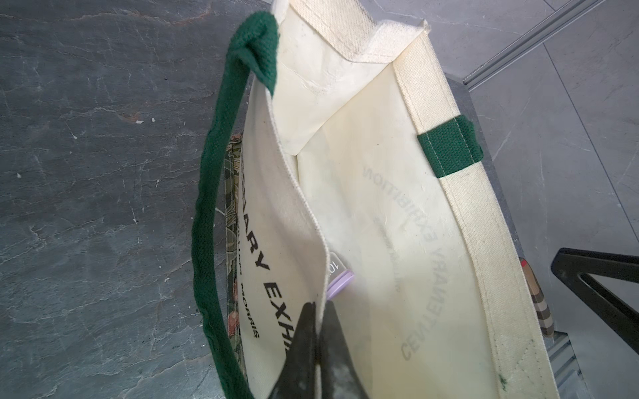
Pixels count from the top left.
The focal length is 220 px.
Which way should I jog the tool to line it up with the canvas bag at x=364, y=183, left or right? right
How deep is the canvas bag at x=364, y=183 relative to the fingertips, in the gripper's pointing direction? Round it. 16 cm
